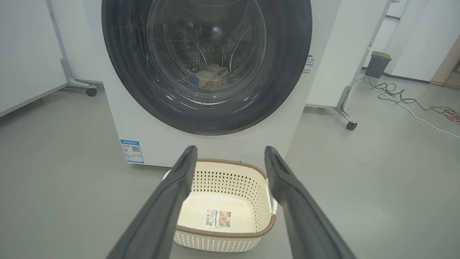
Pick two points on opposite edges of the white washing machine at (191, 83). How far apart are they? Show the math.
Real size: about 57.0 cm
Opposite edges: (104, 83), (311, 83)
Apparent size = 311 - 104 = 207 px
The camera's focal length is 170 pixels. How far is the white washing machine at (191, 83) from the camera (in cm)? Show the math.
Depth = focal length * real size / apparent size = 170 * 57.0 / 207 = 46.8 cm
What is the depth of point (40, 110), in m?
0.966
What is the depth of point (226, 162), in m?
0.552
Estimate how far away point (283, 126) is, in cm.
53.5
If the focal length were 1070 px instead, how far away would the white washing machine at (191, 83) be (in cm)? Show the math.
Depth = focal length * real size / apparent size = 1070 * 57.0 / 207 = 294.6 cm
